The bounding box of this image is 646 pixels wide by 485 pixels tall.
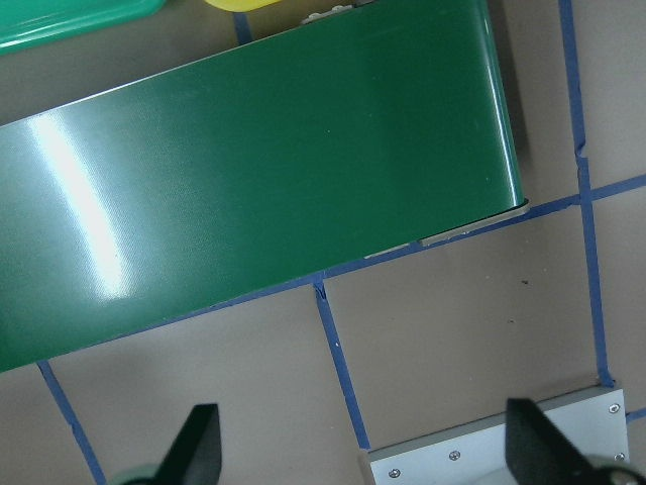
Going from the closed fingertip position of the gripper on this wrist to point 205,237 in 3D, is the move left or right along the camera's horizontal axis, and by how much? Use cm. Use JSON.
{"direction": "left", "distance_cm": 9.0}

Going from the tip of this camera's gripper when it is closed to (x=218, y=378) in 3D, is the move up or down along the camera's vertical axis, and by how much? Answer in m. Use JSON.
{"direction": "down", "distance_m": 0.063}

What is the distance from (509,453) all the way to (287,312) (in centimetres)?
27.7

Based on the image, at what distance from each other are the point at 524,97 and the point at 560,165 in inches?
2.57

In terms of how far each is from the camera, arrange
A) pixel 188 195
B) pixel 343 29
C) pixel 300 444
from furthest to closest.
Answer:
pixel 300 444 > pixel 188 195 > pixel 343 29

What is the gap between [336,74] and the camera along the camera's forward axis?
0.942 feet

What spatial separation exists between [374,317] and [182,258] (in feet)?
0.593

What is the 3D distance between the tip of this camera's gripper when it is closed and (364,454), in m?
0.330

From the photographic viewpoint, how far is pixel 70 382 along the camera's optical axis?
16.01 inches

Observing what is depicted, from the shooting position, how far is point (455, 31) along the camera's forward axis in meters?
0.285

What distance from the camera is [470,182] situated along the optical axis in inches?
12.23

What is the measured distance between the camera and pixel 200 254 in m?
0.311

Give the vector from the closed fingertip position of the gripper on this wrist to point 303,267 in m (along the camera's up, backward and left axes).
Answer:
(0.041, -0.158, 0.027)

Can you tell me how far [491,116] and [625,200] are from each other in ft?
0.611

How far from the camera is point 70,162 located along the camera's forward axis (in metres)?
0.290

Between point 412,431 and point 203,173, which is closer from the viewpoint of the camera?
point 203,173

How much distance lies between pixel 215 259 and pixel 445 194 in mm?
159

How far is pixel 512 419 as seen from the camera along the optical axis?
0.459ft

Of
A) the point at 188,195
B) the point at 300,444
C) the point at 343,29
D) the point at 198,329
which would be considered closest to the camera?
the point at 343,29

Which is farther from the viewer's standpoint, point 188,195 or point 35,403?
point 35,403

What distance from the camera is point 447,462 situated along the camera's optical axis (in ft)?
1.491

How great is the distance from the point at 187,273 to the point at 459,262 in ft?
0.744

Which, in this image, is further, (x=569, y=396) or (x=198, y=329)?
(x=569, y=396)

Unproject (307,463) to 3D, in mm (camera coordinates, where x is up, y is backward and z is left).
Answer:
(-213, -453, 17)

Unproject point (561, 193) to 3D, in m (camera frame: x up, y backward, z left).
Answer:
(0.041, -0.394, -0.198)

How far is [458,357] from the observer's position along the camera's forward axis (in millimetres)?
432

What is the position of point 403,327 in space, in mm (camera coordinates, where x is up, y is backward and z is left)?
(-76, -418, -70)
